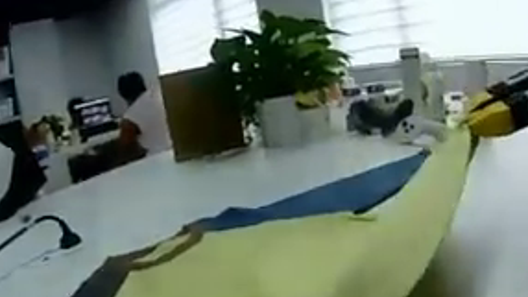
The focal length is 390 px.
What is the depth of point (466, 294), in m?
0.281
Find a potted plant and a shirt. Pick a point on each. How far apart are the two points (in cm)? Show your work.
Potted plant: pixel (279, 67), depth ≈ 96.7 cm
Shirt: pixel (148, 113), depth ≈ 265.3 cm
Difference in the image plane ≈ 105.1 cm
Depth difference = 265.3 − 96.7 = 168.6 cm
Straight-line distance = √(difference in the image plane² + depth difference²) = √(105.1² + 168.6²) = 198.7 cm
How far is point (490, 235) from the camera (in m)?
0.362
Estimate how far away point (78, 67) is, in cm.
455.8
